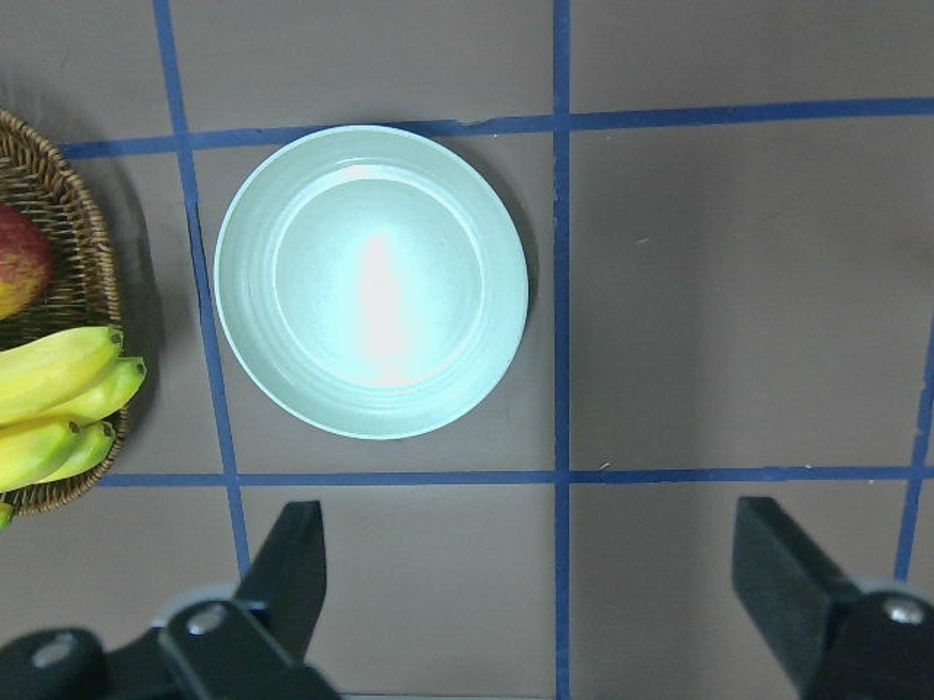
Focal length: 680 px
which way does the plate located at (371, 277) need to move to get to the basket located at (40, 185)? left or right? Left.
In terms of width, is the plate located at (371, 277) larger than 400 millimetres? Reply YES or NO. NO.
